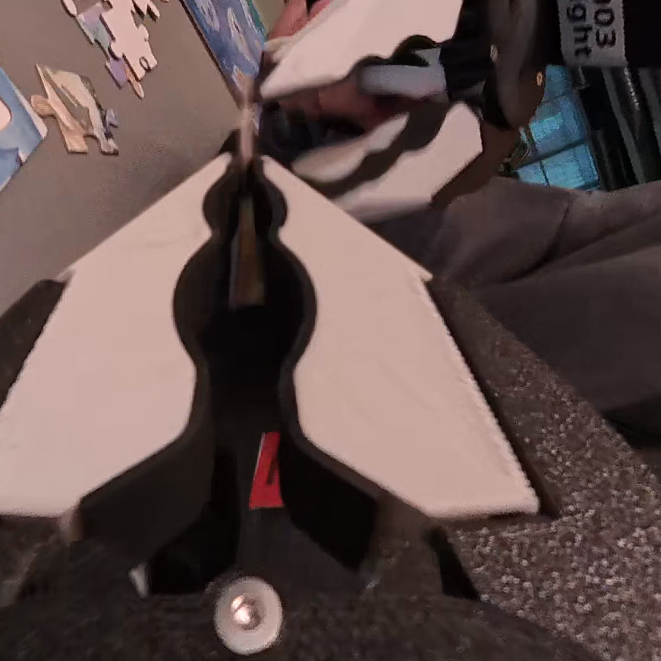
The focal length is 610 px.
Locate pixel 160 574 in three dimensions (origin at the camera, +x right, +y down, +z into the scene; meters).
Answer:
(-0.061, 0.081, 0.226)

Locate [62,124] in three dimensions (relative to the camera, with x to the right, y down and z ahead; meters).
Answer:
(-0.129, -0.099, 0.267)

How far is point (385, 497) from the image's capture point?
71 millimetres

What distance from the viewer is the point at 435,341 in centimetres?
8.8

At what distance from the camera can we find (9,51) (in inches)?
9.57

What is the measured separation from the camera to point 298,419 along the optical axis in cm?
7.7

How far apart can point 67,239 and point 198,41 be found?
1.085ft

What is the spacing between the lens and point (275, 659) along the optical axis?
56 millimetres

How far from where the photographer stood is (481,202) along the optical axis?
466mm

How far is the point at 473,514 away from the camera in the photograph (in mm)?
70

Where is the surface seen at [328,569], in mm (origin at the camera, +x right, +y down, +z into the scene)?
(-4, 102, 299)

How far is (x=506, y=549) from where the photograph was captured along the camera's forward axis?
2.68 inches

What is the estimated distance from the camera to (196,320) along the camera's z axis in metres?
0.095
